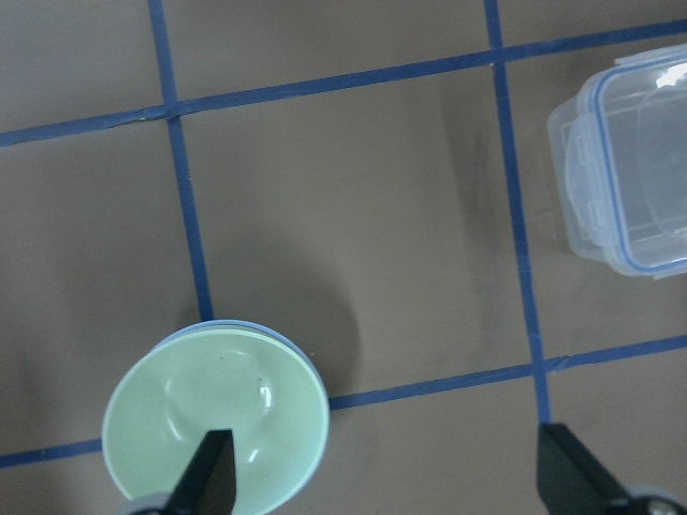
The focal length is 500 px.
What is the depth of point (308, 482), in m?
0.39
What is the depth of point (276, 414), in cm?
36.9
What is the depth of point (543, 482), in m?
0.14
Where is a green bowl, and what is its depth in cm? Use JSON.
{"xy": [220, 374], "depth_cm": 36.5}
